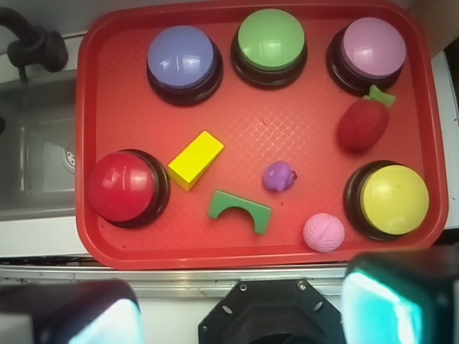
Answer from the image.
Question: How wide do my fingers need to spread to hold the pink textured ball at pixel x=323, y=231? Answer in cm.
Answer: 4.2 cm

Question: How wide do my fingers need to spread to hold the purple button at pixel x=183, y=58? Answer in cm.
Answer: 7.8 cm

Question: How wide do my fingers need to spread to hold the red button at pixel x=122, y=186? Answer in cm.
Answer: 7.9 cm

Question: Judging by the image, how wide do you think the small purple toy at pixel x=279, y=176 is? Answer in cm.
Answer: Close to 3.2 cm.

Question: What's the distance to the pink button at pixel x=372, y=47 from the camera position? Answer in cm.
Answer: 27.9 cm, roughly.

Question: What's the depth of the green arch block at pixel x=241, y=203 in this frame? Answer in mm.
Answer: The green arch block at pixel x=241, y=203 sits about 271 mm away.

